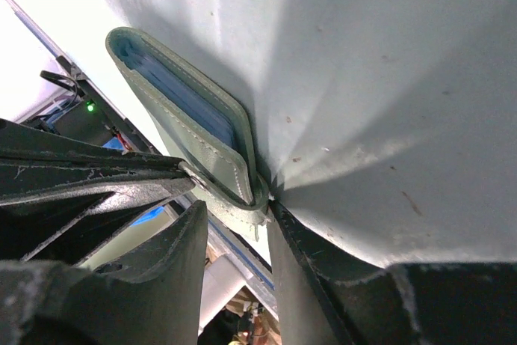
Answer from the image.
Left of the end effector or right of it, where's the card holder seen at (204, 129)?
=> Horizontally, the card holder seen at (204, 129) is offset from the gripper to the left.
